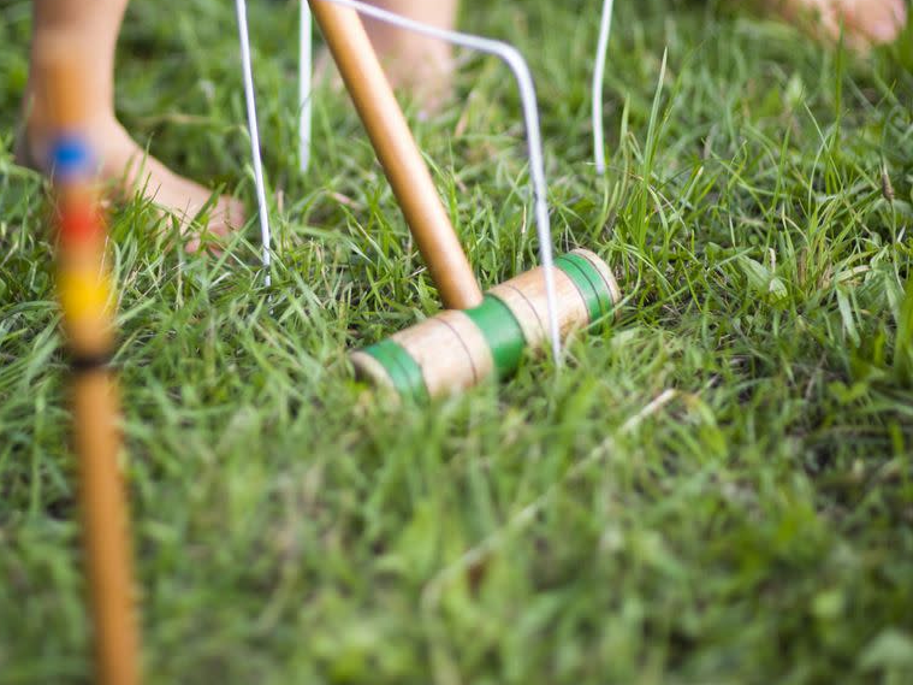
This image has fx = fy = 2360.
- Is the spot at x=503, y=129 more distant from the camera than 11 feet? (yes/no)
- No
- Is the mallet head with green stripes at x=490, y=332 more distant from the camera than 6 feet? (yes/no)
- No
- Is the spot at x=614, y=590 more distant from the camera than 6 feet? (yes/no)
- No
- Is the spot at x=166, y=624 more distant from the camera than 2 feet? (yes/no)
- Yes
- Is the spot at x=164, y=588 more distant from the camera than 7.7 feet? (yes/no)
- No
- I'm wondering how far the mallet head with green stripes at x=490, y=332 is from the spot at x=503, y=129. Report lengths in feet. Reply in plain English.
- In the real scene, the spot at x=503, y=129 and the mallet head with green stripes at x=490, y=332 are separated by 1.3 feet, point to point.
